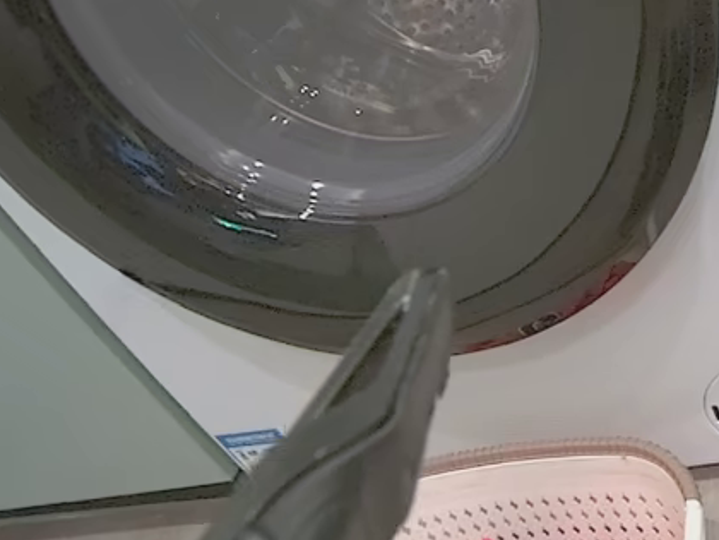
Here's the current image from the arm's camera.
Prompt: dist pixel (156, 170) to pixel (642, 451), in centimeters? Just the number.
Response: 37.0

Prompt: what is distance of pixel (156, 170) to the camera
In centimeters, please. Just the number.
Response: 60.6

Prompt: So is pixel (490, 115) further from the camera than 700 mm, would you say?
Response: no

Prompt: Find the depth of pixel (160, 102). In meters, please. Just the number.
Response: 0.601

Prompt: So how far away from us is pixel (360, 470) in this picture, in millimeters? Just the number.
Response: 82

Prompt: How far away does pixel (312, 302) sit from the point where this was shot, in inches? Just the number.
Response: 23.9

